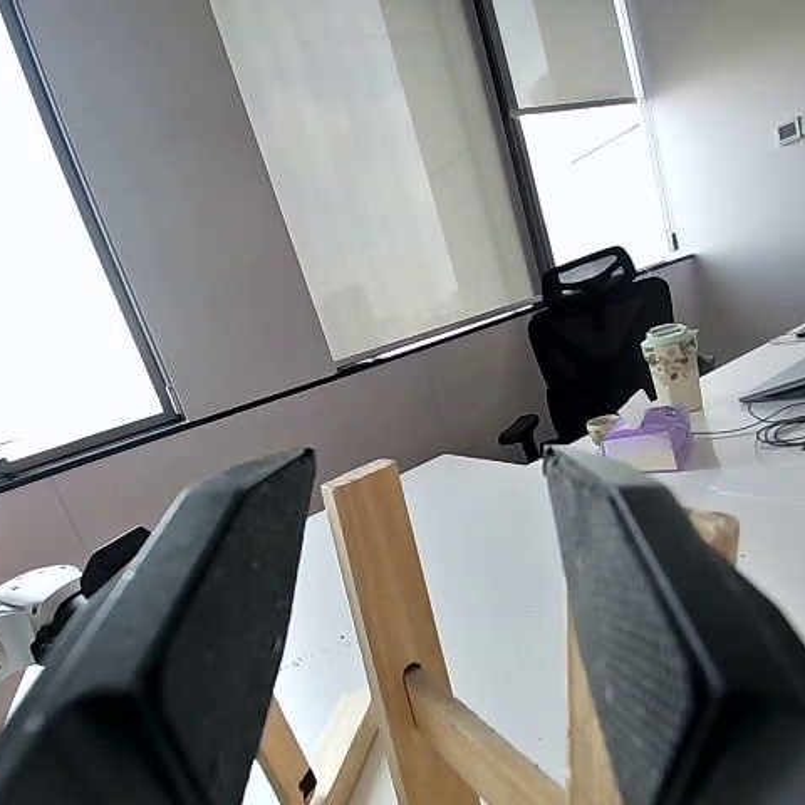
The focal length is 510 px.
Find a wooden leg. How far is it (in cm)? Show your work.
Location: (366, 502)
Edge pixels: (361, 648), (434, 631)
Size in pixels = sqrt((434 - 361)^2 + (648 - 631)^2) = 75 px
Physical size ≈ 3.5 cm
Distance = focal length * physical size / size in pixels = 510 * 3.5 / 75 = 23.8 cm
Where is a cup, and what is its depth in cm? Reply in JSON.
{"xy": [668, 347], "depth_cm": 86.9}
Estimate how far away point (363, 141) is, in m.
1.75
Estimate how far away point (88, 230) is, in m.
1.36
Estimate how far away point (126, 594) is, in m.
0.06
